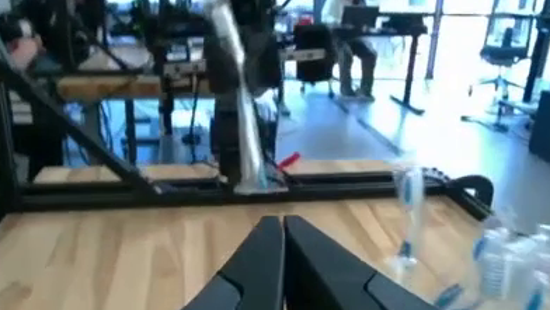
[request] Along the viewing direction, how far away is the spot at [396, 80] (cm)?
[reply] 464.5 cm
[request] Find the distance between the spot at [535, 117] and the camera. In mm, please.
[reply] 3426 mm
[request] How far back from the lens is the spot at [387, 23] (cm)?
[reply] 433.3 cm
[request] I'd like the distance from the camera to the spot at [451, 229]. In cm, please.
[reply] 68.9 cm
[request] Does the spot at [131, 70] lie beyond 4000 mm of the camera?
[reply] no
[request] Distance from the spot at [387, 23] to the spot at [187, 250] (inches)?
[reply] 162.7 in
